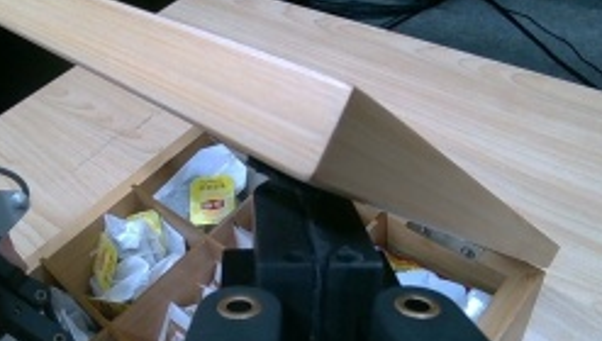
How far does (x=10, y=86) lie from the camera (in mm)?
1065

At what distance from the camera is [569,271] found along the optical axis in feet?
1.09

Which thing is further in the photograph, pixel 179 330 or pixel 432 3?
pixel 432 3

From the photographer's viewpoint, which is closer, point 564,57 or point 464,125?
point 464,125

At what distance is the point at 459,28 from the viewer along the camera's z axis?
1.69 m

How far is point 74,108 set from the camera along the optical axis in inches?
20.69

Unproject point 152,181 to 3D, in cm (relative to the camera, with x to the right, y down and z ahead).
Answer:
(-9.5, 0.7, 33.2)

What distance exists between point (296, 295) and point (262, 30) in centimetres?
53.1

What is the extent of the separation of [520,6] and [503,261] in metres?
1.68

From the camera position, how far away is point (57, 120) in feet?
1.69

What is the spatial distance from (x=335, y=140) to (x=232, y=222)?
23.9 centimetres

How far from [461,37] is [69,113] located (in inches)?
54.54

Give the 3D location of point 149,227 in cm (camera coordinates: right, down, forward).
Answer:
(-9.1, 3.5, 31.2)

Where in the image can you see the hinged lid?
[140, 54]

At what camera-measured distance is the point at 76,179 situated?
1.475 feet

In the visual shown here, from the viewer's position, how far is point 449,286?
0.26 m

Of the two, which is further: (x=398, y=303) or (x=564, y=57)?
(x=564, y=57)

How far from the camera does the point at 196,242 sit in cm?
30.4
